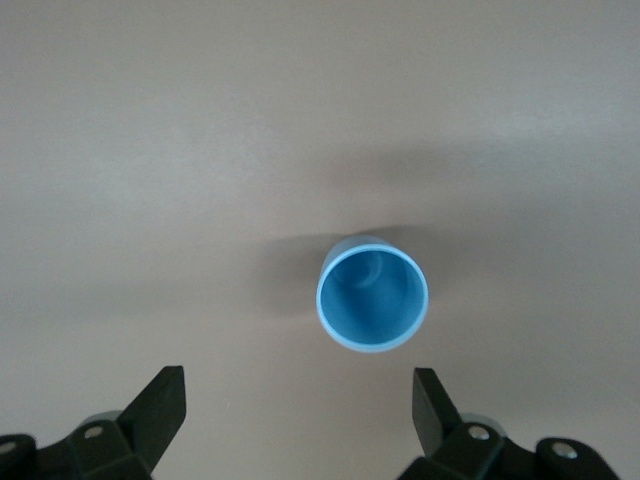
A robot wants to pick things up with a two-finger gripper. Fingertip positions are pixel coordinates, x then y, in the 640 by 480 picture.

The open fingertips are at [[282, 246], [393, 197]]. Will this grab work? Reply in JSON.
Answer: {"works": false, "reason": "slips"}

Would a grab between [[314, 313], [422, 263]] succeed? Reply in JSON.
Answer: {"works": true}

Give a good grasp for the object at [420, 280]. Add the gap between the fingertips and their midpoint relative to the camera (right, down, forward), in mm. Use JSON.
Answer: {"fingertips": [[314, 312], [423, 264]], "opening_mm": 90, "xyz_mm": [34, 33, 293]}

